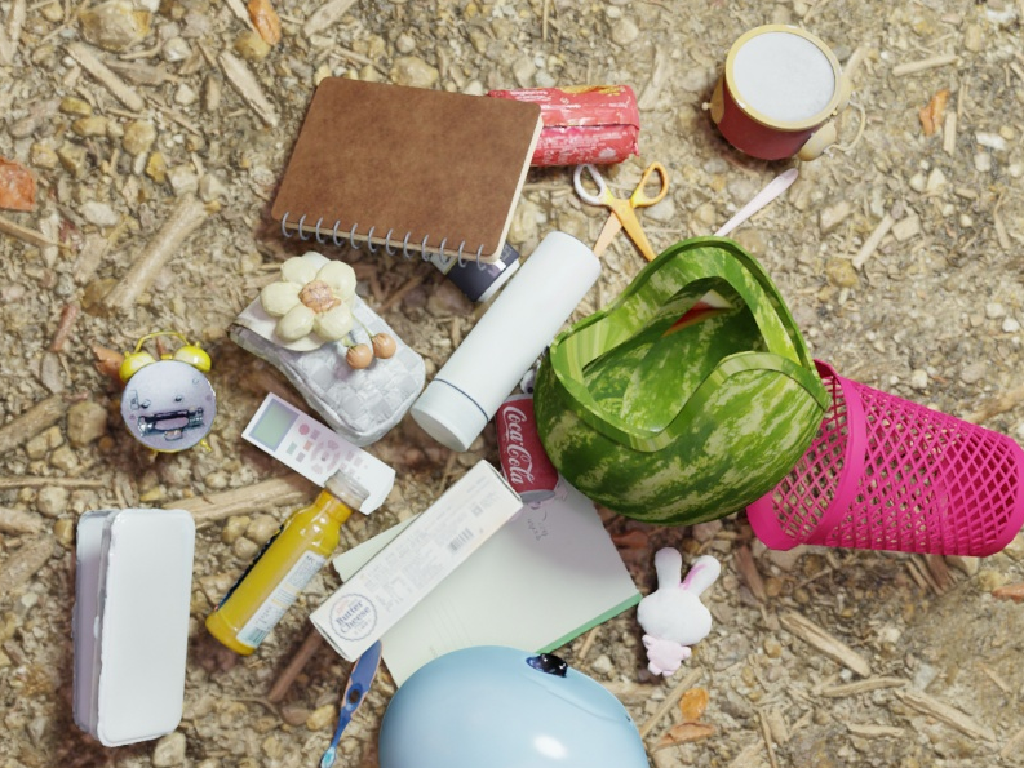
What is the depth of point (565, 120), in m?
1.108
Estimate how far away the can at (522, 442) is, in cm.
113.0
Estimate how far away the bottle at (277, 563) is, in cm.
108.3
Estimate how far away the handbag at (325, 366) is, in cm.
107.9
